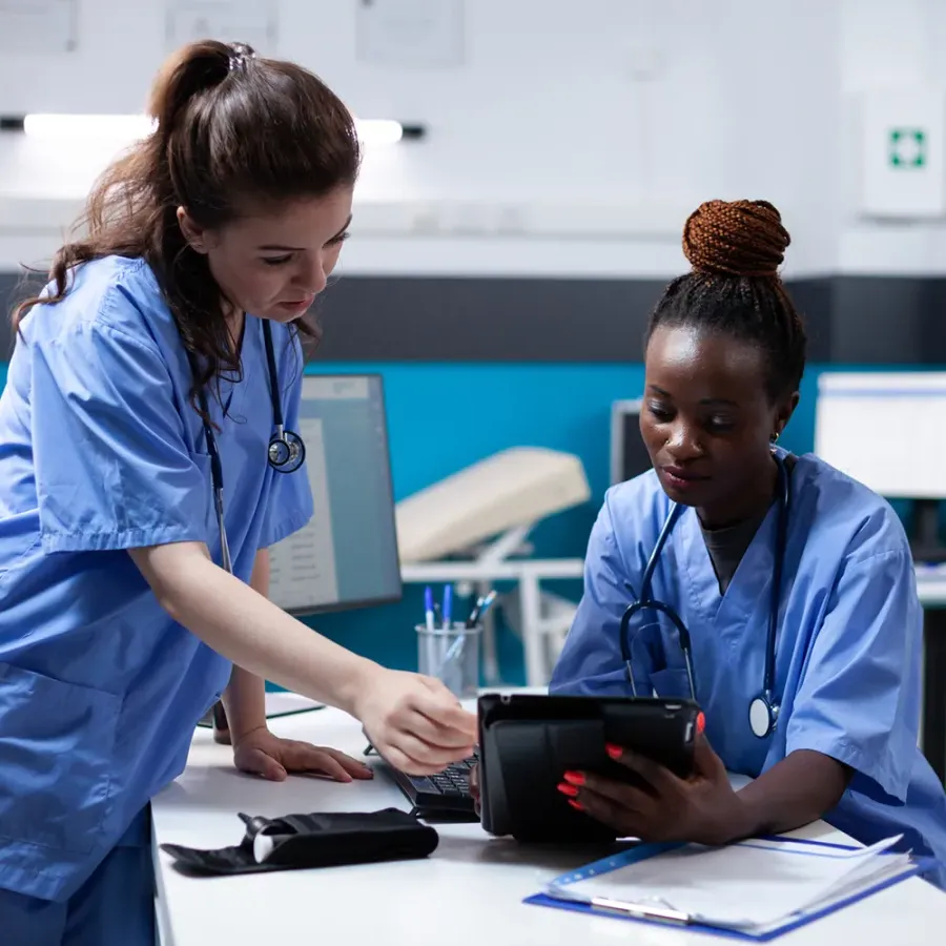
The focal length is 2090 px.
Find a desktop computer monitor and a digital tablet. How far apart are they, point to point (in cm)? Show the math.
Desktop computer monitor: pixel (341, 502), depth ~ 290.9 cm
Digital tablet: pixel (566, 746), depth ~ 184.8 cm
Offset across the image ~ 33.3 cm
Depth offset = 290.9 - 184.8 = 106.1 cm
Distance = sqrt(offset across the image**2 + depth offset**2) = sqrt(33.3**2 + 106.1**2) = 111.2 cm
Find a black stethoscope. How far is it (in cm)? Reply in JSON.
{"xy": [644, 601], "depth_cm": 224.0}
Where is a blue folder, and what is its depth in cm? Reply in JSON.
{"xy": [694, 924], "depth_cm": 172.1}
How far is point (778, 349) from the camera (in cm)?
220.9
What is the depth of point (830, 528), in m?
2.15
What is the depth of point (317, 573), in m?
2.82
